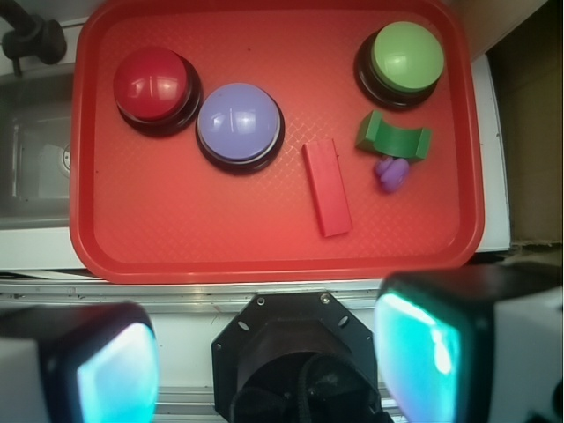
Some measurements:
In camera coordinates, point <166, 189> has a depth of 295 millimetres.
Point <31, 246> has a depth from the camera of 292 millimetres.
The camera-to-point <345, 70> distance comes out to 302 millimetres.
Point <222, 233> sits 295 millimetres from the camera.
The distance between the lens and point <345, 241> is 297 millimetres.
